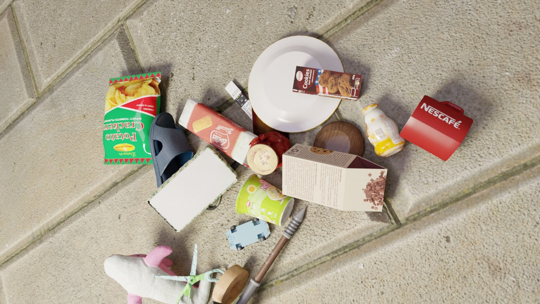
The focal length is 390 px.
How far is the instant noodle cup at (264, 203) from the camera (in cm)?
87.5
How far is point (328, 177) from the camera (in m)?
0.765
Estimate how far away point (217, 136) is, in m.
0.932
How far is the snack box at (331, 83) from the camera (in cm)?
83.8
